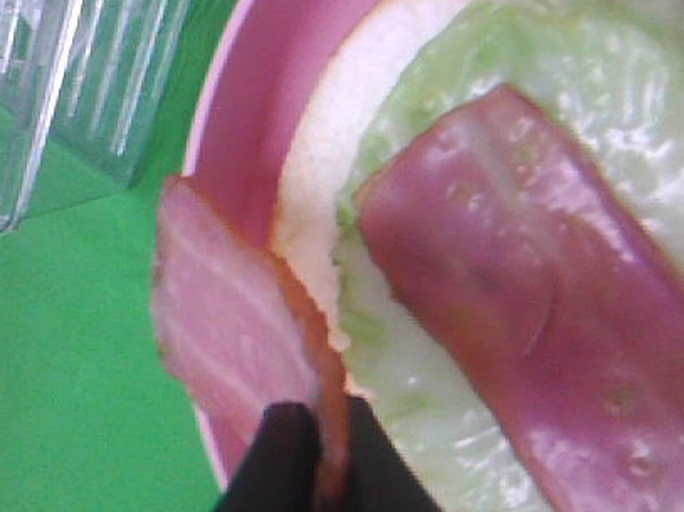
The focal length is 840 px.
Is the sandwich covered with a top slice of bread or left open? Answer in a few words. left open
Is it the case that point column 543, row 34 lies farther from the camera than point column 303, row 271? no
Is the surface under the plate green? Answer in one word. Yes
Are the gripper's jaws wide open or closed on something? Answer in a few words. closed on a meat strip
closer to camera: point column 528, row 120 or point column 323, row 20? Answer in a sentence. It looks like point column 528, row 120 is nearer.
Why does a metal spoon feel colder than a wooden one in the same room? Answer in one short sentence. Metal conducts heat away from your hand faster than wood does.
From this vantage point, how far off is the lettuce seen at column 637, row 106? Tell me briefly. Roughly 14.3 centimetres.
